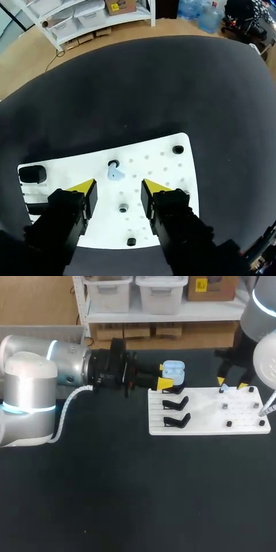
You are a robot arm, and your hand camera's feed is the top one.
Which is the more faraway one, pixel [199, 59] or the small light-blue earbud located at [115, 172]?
pixel [199, 59]
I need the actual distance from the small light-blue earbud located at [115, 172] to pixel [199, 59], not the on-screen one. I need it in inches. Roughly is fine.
9 inches
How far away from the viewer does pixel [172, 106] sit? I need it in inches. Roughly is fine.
7 inches
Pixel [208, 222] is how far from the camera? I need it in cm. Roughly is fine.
15 centimeters
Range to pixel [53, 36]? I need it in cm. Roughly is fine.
86 centimeters
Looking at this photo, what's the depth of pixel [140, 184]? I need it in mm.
153 millimeters
